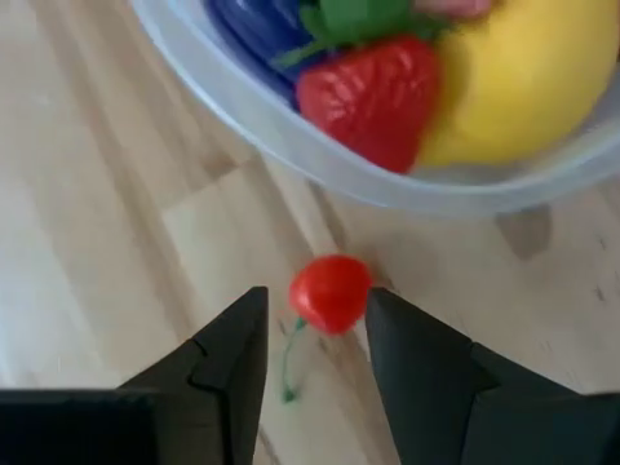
- Give me the range from the camera to the point at (565, 199).
[A] 24.4 centimetres
[B] 7.7 centimetres
[C] 13.7 centimetres
- C
- the camera and the point at (429, 353) more than 3 centimetres apart?
[A] Yes
[B] No
- A
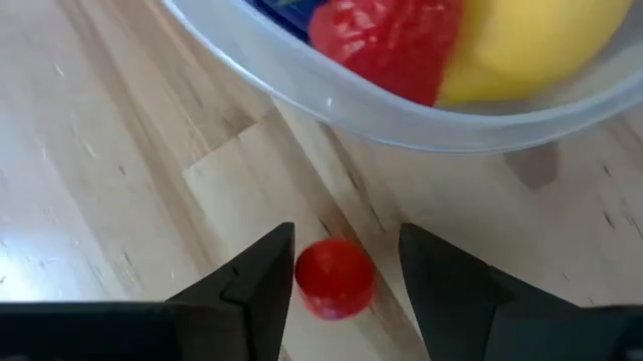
- Give me the range from the camera to the point at (615, 210).
[A] 5.3 centimetres
[B] 10.7 centimetres
[C] 2.6 centimetres
- B
- the camera and the point at (92, 166) more than 26 centimetres apart?
[A] No
[B] Yes
- A
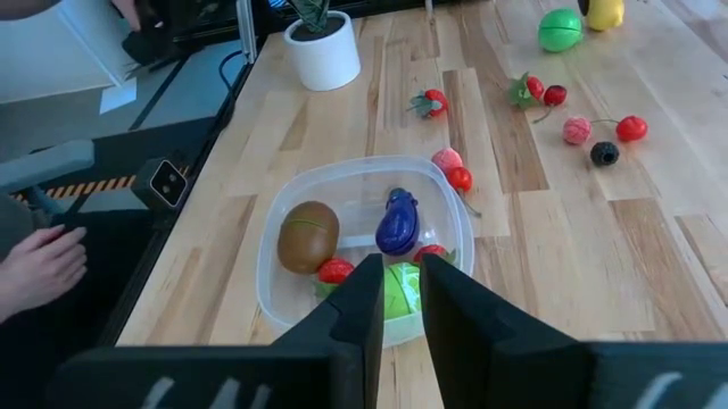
- Give me the range from the camera to the point at (332, 150).
[A] 44.9 centimetres
[B] 82.9 centimetres
- A
- the camera and the point at (83, 131) more than 300 centimetres apart?
[A] No
[B] Yes
- A
